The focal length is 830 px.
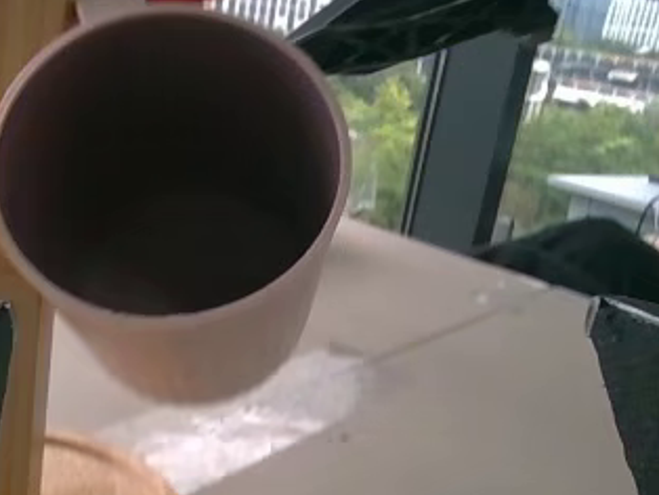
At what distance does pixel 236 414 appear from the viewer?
386mm

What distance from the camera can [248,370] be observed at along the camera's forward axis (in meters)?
0.193

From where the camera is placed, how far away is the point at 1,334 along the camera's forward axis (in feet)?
0.302

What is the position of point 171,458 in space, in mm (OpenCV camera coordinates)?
(-66, 89, 338)

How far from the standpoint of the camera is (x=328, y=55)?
225 mm

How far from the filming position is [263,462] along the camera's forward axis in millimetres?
349

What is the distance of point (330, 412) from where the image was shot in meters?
0.410

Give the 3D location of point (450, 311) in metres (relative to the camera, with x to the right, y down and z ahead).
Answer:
(0.087, 0.048, 0.620)

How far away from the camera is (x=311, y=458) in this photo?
1.184 feet

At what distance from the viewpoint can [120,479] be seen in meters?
0.295

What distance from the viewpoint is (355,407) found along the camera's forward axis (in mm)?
422
